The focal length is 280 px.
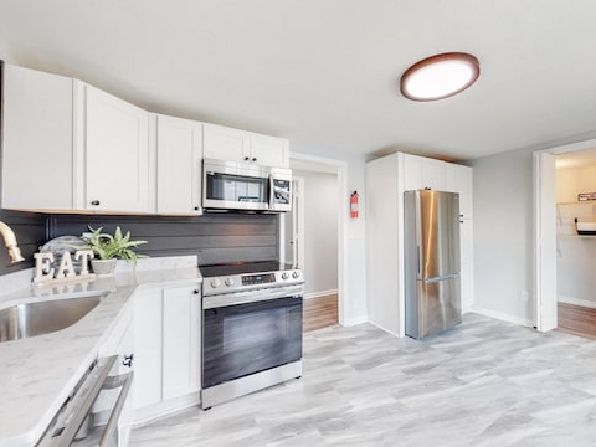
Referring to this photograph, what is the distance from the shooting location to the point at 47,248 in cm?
215

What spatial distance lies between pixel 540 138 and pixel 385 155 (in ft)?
5.71

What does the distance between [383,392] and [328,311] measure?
2.10 m

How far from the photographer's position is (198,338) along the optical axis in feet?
6.76

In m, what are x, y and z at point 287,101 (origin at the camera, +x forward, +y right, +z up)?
(2.20, -0.06, 0.94)

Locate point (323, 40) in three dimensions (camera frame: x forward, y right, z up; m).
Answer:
(1.49, 0.15, 0.97)

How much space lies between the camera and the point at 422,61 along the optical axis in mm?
1562

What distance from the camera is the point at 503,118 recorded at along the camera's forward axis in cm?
234

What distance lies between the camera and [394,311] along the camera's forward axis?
125 inches

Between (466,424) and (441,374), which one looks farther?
(441,374)

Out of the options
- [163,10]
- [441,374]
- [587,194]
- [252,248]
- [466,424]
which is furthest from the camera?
[587,194]

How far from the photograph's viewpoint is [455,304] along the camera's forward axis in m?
3.15

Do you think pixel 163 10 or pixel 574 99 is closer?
pixel 163 10

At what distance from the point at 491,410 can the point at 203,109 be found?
10.2ft

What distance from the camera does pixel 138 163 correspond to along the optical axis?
87.5 inches

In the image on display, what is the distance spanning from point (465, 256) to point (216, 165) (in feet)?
11.2

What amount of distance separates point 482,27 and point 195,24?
4.64 ft

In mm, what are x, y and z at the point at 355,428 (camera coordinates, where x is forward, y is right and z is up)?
(1726, 375, -1280)

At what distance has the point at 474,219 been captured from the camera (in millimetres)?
3756

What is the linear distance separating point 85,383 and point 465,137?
3.46 meters

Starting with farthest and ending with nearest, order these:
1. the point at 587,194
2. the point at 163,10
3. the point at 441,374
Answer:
the point at 587,194
the point at 441,374
the point at 163,10

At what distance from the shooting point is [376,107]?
2243 millimetres
